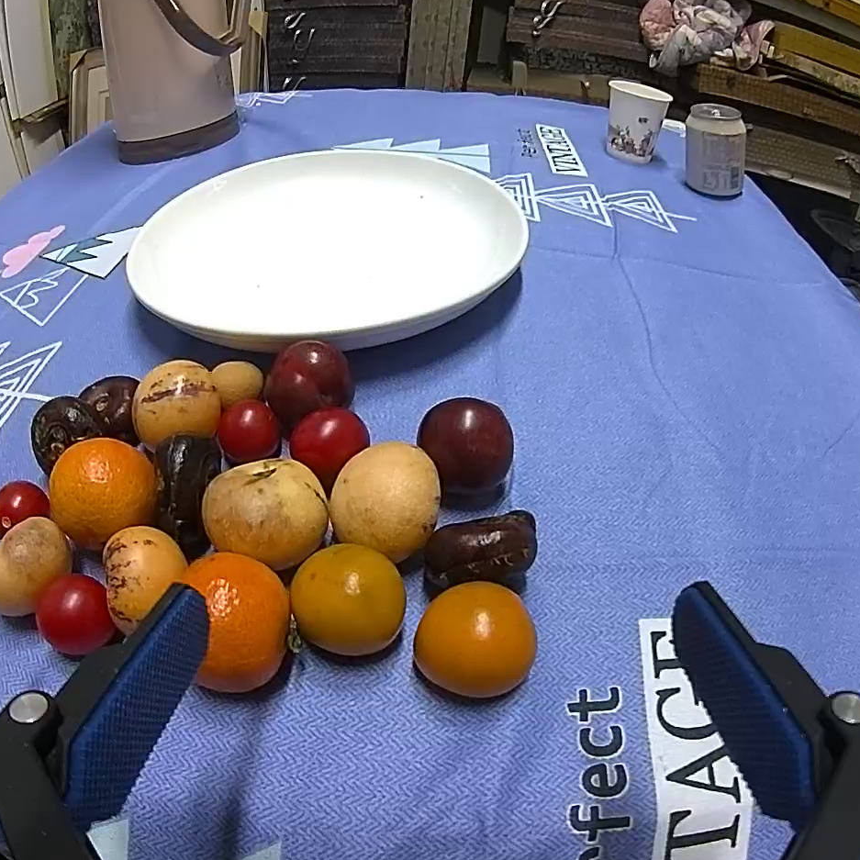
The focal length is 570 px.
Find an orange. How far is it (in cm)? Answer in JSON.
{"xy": [475, 638], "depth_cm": 16.2}
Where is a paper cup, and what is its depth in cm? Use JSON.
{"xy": [638, 119], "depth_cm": 51.9}
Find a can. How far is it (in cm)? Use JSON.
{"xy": [716, 151], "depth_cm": 46.6}
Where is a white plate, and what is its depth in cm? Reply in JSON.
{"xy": [329, 246], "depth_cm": 36.9}
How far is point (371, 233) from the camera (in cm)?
38.3
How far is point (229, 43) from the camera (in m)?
0.50
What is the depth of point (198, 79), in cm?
50.0
